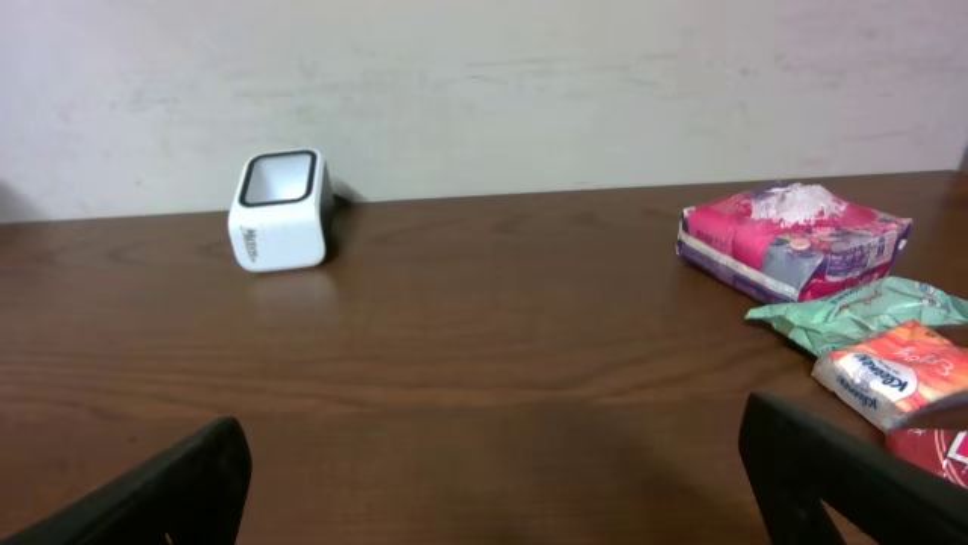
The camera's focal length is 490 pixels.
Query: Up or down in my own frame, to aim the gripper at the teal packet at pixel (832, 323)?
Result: For pointing at the teal packet at pixel (832, 323), the required vertical shift in the tool frame is down.
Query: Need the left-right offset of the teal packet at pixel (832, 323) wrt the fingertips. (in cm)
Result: It's 23.2 centimeters right.
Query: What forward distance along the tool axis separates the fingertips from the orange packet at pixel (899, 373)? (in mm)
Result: The orange packet at pixel (899, 373) is 160 millimeters ahead.
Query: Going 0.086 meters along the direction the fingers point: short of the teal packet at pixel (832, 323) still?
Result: Yes
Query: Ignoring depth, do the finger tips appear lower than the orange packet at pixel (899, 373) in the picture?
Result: Yes.
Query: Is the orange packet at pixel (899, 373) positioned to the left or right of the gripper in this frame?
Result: My answer: right.
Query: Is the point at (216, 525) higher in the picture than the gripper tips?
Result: No.
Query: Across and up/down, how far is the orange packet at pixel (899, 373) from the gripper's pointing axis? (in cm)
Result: The alignment correction needed for the orange packet at pixel (899, 373) in the end effector's frame is 24.1 centimeters right and 9.9 centimeters down.
